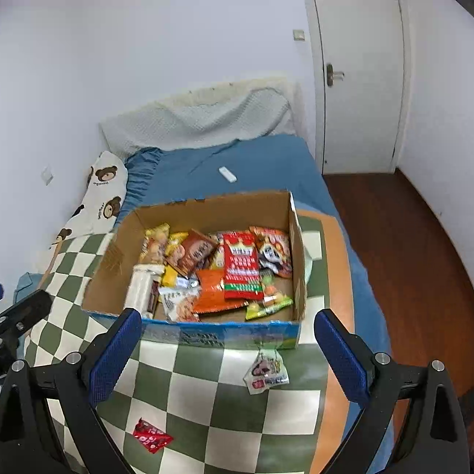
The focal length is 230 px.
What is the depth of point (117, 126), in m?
1.454
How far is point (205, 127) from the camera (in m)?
1.473
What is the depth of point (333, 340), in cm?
8.5
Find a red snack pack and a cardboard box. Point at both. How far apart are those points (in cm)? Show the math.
Red snack pack: pixel (241, 264), depth ≈ 35.8 cm
Cardboard box: pixel (272, 209), depth ≈ 41.8 cm
Gap across the image ≈ 11.5 cm
Depth gap = 41.8 − 35.8 = 6.0 cm
Straight-line distance = √(gap across the image² + depth gap²) = √(11.5² + 6.0²) = 13.0 cm
